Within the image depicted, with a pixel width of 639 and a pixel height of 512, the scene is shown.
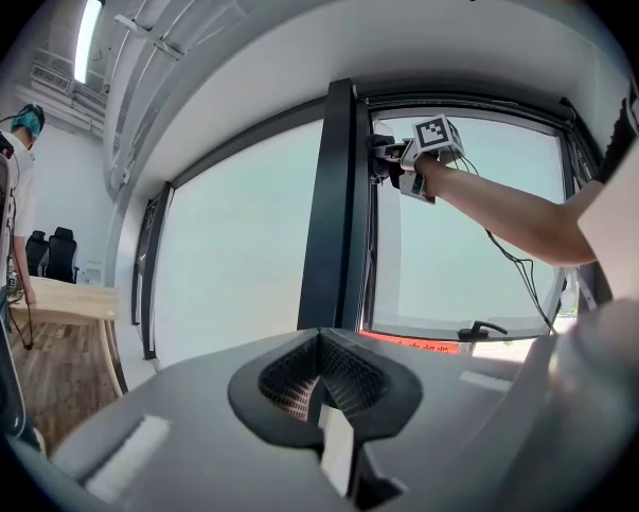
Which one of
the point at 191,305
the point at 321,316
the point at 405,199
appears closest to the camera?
the point at 321,316

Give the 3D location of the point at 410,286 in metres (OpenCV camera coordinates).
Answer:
(0.309, 0.106, 0.495)

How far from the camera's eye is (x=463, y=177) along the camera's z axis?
0.20 meters

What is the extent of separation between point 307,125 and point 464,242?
738 millimetres

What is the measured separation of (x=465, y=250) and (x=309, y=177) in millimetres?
595

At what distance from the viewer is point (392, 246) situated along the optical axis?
1.643 ft

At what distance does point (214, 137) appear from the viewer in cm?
65.6

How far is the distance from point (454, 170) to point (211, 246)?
101.9 centimetres

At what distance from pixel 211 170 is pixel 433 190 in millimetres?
1198

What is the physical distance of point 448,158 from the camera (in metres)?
0.23

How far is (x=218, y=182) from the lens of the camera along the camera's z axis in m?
0.80

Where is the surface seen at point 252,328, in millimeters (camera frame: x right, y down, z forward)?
(-286, 310, 626)

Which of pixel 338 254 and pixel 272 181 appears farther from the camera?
pixel 272 181

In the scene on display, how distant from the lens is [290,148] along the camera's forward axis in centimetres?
59.1

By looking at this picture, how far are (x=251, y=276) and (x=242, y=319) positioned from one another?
0.21 meters

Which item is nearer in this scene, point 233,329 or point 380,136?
point 380,136

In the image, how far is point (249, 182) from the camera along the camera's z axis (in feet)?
2.25

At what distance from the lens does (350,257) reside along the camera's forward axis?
0.30m

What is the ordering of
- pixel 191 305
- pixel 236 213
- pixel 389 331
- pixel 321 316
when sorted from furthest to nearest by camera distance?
1. pixel 191 305
2. pixel 236 213
3. pixel 389 331
4. pixel 321 316

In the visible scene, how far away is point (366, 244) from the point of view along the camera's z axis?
302mm

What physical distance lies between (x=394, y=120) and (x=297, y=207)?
0.47 meters

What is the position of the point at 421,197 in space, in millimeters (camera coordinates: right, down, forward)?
(195, -112, 265)

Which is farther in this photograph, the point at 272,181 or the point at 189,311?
the point at 189,311
